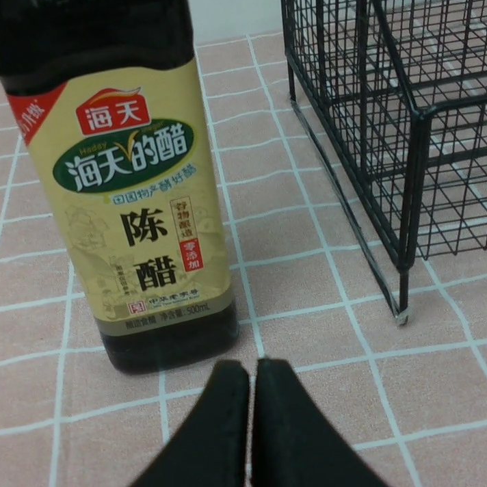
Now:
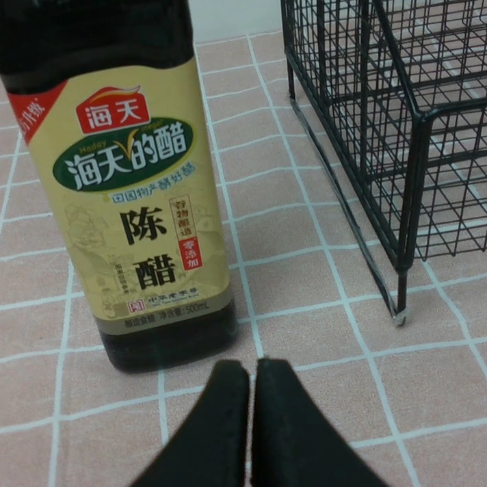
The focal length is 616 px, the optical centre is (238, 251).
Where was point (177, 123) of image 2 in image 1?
[178, 124]
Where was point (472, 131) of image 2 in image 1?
[472, 131]
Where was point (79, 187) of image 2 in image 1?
[79, 189]
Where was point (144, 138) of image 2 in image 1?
[145, 139]
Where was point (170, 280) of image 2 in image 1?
[171, 282]
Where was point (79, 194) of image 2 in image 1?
[79, 195]
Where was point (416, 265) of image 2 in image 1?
[418, 265]
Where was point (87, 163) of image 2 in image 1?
[87, 165]
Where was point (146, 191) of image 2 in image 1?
[147, 193]
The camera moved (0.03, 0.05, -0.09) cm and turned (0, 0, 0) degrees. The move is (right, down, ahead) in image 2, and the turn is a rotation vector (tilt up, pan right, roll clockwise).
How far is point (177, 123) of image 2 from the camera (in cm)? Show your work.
Same point in image 1: (178, 124)
Lens distortion: small
Corrected for the turn = (178, 124) rotated by (0, 0, 0) degrees = (178, 124)
Shift in x = 178 - 177 = 1 px, too small to triangulate
Depth ≈ 20.4 cm
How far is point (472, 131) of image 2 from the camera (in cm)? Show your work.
Same point in image 1: (472, 131)
Lens distortion: small
Corrected for the turn = (472, 131) rotated by (0, 0, 0) degrees = (472, 131)
Shift in x = 472 - 472 = 0 px, too small to triangulate
Depth ≈ 42.0 cm
